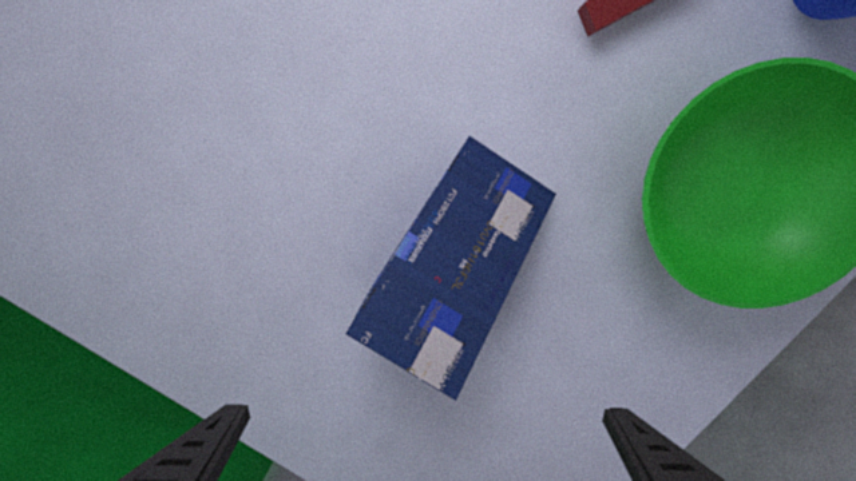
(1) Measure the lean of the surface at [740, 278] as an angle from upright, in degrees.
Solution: ~36°.
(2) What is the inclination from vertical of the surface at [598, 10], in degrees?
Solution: ~90°.
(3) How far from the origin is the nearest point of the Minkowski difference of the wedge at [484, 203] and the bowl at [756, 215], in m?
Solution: ~0.05 m.
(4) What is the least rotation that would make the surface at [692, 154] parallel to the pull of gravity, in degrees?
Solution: ~86°.
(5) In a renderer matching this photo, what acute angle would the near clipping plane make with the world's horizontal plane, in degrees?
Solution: ~12°.
